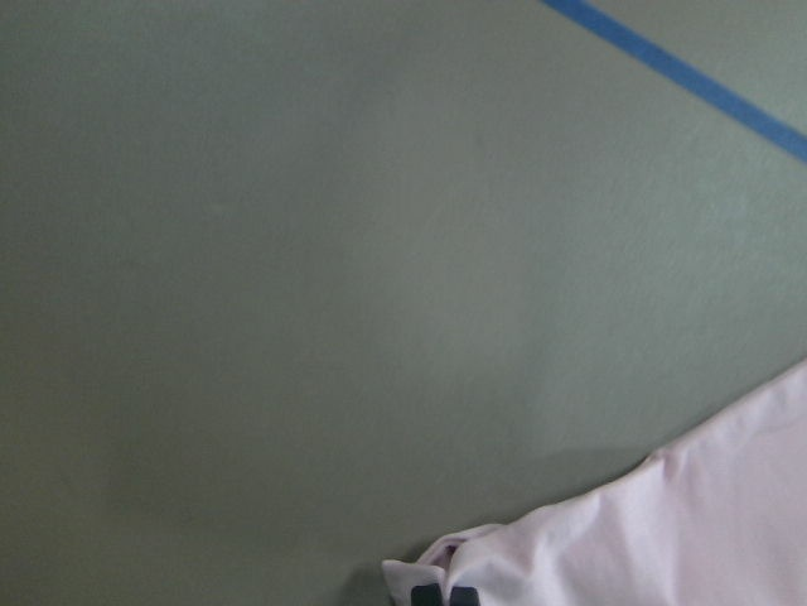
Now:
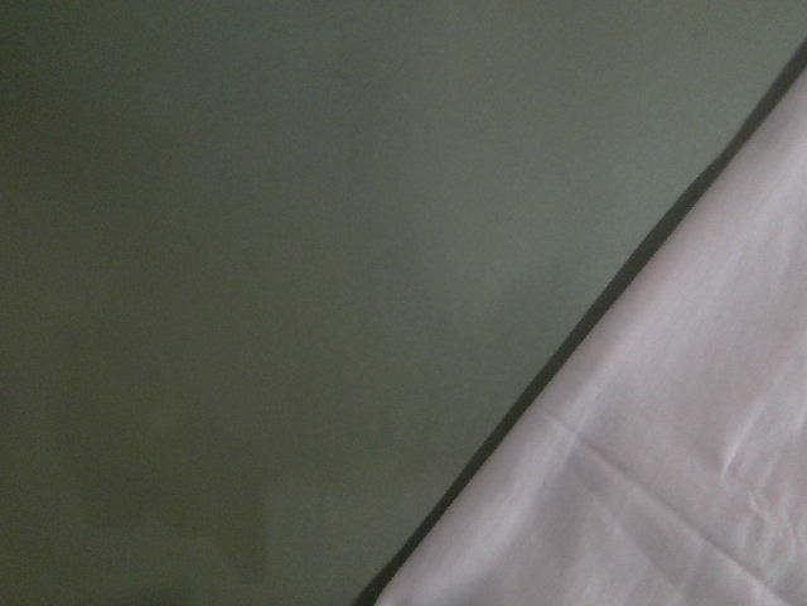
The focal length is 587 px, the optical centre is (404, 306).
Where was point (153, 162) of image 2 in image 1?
out of view
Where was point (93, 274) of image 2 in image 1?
out of view
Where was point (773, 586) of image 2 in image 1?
out of view
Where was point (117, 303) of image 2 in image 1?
out of view
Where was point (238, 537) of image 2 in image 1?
out of view
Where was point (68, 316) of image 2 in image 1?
out of view
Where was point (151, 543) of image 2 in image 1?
out of view
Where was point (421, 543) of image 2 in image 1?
out of view
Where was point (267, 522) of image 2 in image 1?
out of view
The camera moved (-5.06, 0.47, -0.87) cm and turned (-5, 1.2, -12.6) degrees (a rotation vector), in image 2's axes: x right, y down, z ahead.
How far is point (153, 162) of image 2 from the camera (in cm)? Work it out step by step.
Match in image 1: out of view, so can't triangulate
Depth by eye ≈ 17.6 cm
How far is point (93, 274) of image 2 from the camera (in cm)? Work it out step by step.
Match in image 1: out of view, so can't triangulate
Depth by eye ≈ 17.1 cm
